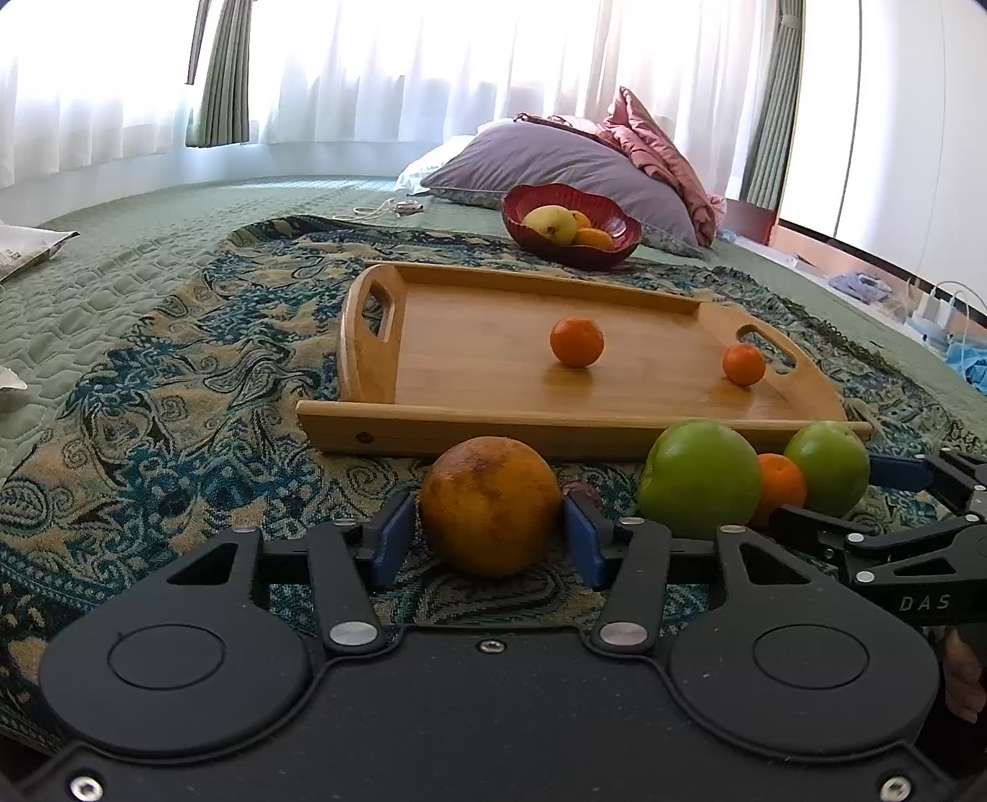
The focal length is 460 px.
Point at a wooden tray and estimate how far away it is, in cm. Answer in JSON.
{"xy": [461, 363], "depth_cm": 28.8}
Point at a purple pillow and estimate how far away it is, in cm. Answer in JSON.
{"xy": [501, 157], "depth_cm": 100.9}
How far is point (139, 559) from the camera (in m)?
0.129
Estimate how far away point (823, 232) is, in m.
1.264
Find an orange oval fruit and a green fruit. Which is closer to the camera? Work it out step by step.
Orange oval fruit: pixel (577, 338), depth ≈ 28.9 cm
Green fruit: pixel (701, 480), depth ≈ 16.7 cm
Depths: 16.7 < 28.9
Answer: green fruit
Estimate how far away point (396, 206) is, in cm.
84.5
